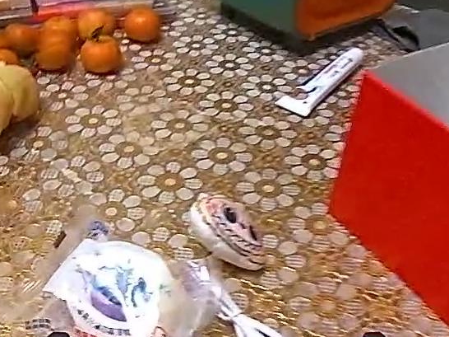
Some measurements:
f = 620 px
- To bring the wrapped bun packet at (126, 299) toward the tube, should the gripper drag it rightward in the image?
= yes
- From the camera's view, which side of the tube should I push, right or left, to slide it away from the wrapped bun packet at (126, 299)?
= left
